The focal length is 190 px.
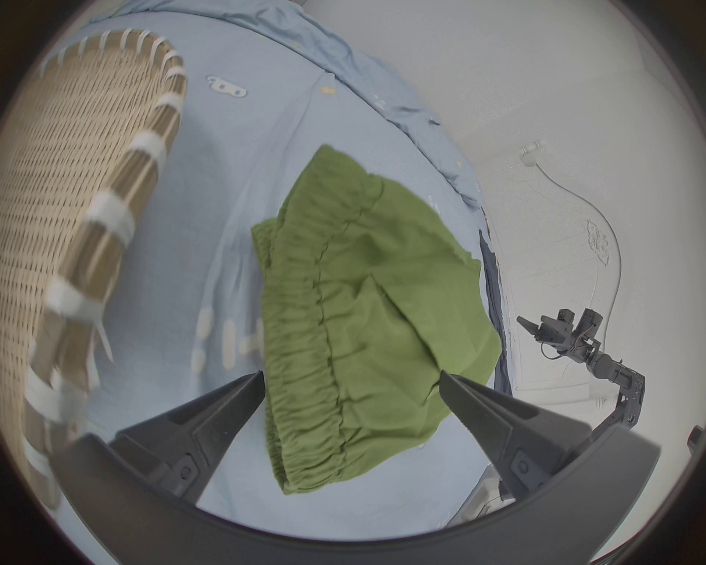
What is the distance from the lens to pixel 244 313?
0.338 ft

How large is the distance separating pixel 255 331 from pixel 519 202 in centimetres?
129.7

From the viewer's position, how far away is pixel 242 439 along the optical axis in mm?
80

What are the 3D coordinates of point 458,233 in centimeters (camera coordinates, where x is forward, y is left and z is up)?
(46.1, -28.3, 13.4)

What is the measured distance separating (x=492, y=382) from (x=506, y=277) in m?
0.657

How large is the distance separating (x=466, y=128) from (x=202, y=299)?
1921mm

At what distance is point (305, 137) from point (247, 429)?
0.261 m

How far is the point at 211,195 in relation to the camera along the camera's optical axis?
0.103 meters

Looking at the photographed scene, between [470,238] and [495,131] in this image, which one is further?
[495,131]

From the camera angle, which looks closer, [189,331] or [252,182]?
[189,331]

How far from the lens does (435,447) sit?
0.194m

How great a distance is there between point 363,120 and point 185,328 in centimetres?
40.1

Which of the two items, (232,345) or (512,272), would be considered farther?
(512,272)

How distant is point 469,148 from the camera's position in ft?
3.844

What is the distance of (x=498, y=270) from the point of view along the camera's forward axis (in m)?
0.740

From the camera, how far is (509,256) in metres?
0.826

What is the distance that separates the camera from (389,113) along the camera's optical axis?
1.199 ft

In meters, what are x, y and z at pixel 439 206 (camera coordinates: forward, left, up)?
(0.410, -0.207, 0.180)

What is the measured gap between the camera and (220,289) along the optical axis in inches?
3.80

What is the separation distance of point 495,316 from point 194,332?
73.1cm

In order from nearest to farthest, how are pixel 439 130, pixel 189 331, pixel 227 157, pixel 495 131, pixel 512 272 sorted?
pixel 189 331 → pixel 227 157 → pixel 439 130 → pixel 512 272 → pixel 495 131

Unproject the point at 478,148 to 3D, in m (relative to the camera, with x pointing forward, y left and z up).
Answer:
(1.103, -0.961, 1.033)

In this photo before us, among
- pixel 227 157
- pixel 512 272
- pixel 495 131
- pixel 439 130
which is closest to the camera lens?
pixel 227 157
